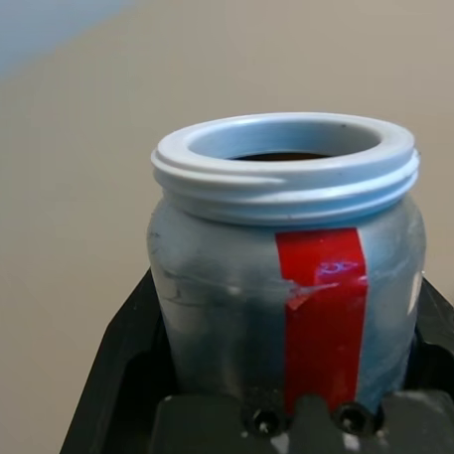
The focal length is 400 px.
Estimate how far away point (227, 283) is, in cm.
6.5
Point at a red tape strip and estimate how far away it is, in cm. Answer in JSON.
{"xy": [324, 260], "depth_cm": 6.4}
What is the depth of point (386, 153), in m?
0.07
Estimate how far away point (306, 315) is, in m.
0.06
